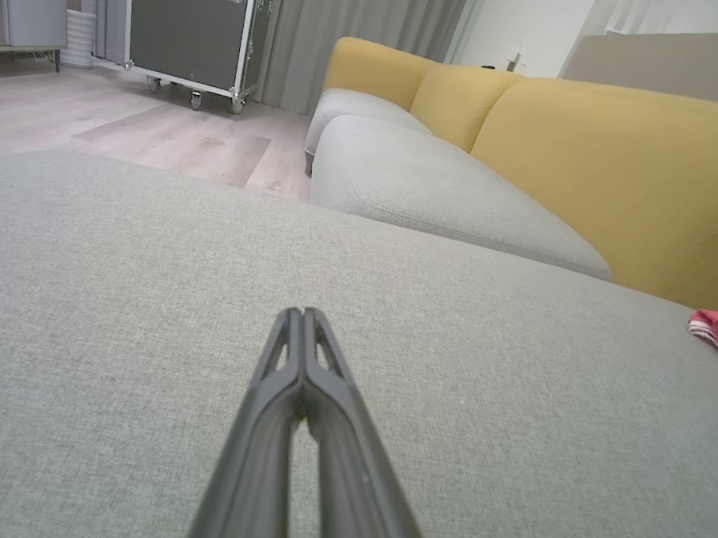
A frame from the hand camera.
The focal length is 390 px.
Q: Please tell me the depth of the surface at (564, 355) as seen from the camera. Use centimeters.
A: About 31.4cm from the camera.
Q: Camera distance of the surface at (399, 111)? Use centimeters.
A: That's 222.5cm.
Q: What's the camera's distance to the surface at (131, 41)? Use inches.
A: I'd estimate 85.5in.
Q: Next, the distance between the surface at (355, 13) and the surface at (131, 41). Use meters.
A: Approximately 1.817m.
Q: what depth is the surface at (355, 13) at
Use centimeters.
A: Somewhere near 320.5cm.
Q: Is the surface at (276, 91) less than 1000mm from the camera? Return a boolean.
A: False
